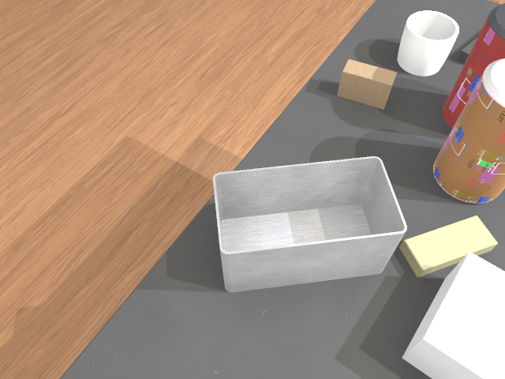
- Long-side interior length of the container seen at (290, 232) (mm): 133
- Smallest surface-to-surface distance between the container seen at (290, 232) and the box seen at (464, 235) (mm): 19
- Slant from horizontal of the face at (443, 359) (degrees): 90
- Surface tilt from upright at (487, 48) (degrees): 0
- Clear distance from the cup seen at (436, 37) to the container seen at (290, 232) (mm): 197
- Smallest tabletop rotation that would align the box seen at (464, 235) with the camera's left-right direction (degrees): 20
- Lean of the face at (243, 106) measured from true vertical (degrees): 90
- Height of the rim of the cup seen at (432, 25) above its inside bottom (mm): 43
